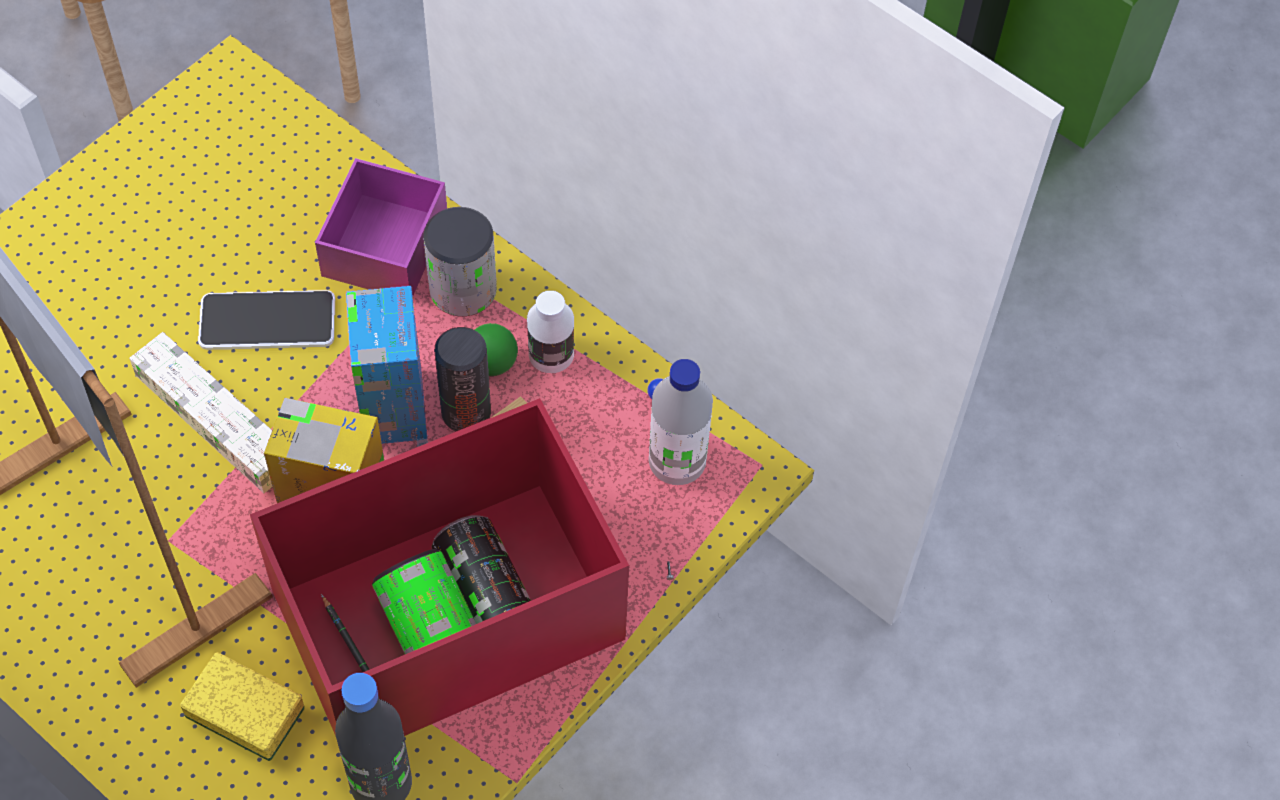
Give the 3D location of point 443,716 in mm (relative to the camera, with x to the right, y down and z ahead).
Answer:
(-192, 309, 2008)

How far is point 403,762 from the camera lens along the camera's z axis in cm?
190.6

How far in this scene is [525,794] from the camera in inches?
115.38

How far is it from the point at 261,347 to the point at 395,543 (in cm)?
28.5

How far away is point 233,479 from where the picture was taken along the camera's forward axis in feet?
7.029

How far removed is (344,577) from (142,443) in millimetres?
272

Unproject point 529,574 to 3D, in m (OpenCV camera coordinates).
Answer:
(-0.113, 0.178, 2.092)

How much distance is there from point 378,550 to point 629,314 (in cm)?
95.7

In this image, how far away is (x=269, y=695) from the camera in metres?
1.990

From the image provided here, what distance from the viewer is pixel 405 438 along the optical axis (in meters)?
2.164

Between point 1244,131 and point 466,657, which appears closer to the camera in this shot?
point 466,657

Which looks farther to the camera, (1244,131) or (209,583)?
(1244,131)

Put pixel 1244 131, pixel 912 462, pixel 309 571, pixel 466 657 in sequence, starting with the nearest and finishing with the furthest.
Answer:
pixel 466 657
pixel 309 571
pixel 912 462
pixel 1244 131

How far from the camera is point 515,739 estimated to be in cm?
200.5

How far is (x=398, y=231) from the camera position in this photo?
230.4 cm

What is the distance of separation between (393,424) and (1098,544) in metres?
1.417

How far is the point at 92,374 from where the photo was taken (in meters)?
1.673
